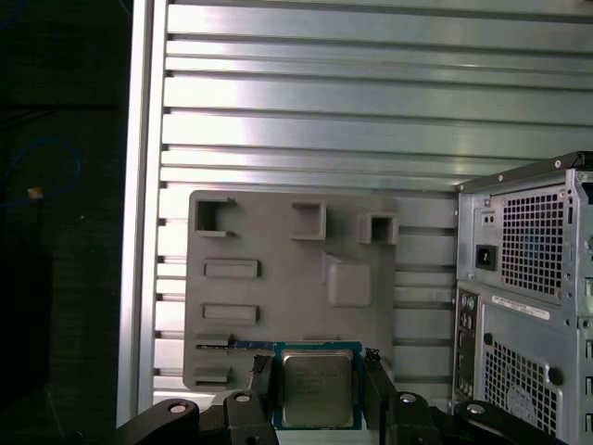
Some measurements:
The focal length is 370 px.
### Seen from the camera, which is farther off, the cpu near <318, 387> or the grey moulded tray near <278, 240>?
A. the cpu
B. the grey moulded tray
B.

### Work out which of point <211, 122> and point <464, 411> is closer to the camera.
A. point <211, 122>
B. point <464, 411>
B.

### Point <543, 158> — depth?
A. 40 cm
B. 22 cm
A.

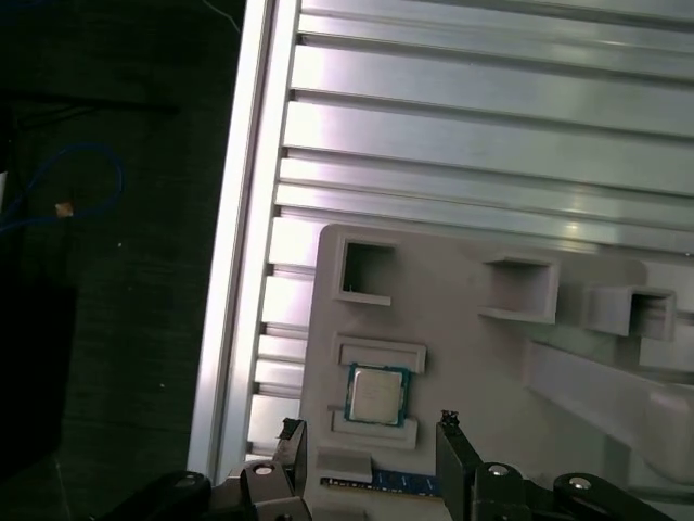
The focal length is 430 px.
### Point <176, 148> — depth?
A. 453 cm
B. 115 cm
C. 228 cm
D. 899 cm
B.

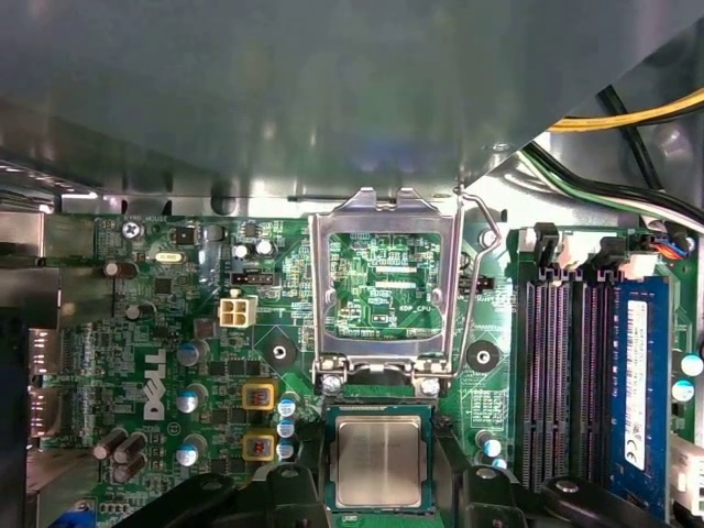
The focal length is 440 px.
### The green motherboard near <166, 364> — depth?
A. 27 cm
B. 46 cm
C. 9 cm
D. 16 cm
D.

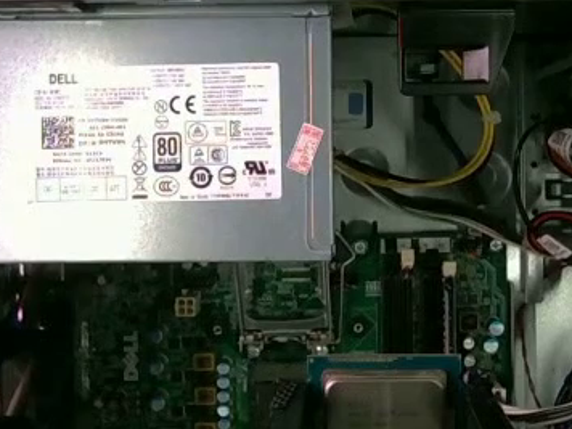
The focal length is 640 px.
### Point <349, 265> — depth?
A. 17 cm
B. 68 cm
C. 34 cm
C.

